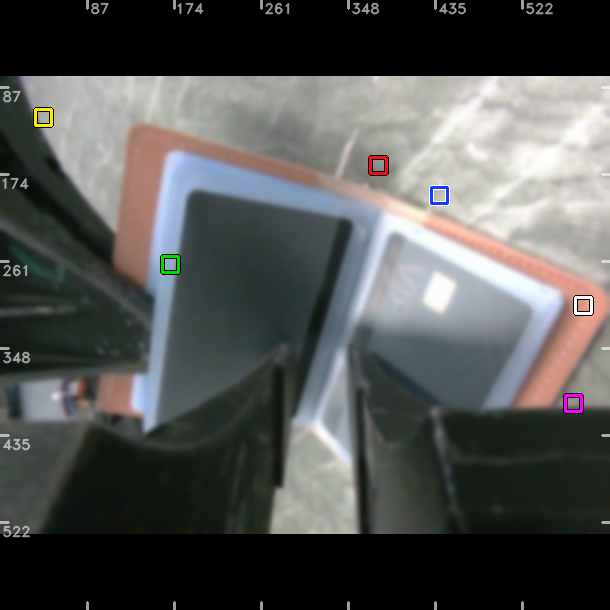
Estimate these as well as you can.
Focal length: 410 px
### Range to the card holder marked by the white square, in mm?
101 mm

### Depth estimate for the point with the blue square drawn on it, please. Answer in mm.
131 mm

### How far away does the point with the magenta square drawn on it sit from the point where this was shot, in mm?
107 mm

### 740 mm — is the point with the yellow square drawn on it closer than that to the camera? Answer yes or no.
yes

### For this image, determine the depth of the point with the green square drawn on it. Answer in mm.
128 mm

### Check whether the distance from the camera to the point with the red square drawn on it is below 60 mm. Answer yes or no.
no

